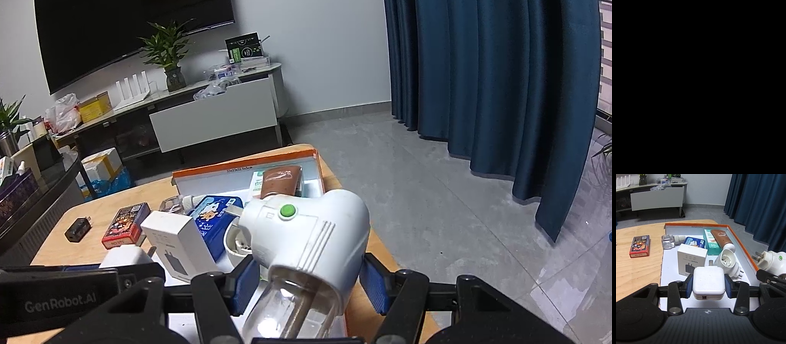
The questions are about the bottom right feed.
**I want to know how far the red card deck at [640, 245] is from the camera. Answer in a sentence.**
The image puts the red card deck at [640, 245] at a depth of 11.5 inches.

**The white square charger at [708, 281] is how far from the orange-rimmed tray at [741, 244]? Answer in a sentence.**
The real-world distance between the orange-rimmed tray at [741, 244] and the white square charger at [708, 281] is approximately 9.0 inches.

**I'm about to grab the white charger box at [691, 260]. How wide is it? Answer in a sentence.**
The breadth of the white charger box at [691, 260] is about 2.3 inches.

